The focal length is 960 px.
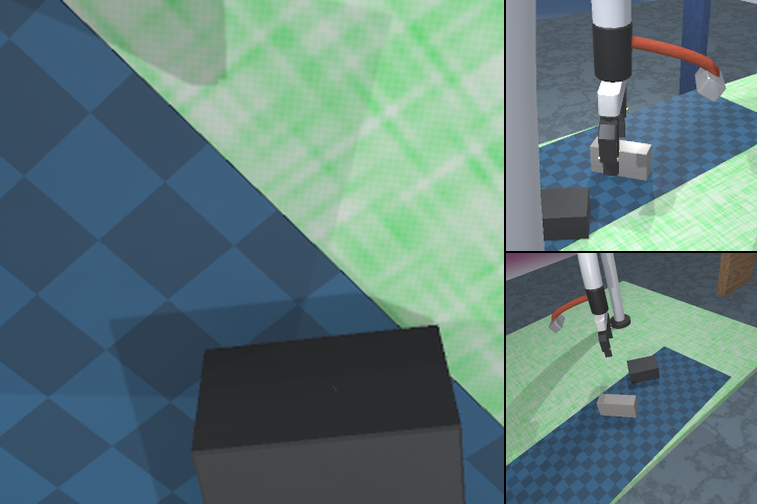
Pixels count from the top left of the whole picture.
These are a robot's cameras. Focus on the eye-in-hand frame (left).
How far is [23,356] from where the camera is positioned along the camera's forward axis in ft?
0.905

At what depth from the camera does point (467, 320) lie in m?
0.266

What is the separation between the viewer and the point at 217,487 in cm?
23.9

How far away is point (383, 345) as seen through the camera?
0.260 meters

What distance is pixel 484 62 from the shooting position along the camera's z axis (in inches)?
9.00

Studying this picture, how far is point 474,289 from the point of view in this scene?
0.855 feet

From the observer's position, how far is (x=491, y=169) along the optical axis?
243mm

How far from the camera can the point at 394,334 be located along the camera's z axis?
26.4cm

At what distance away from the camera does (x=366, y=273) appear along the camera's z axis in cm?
25.9
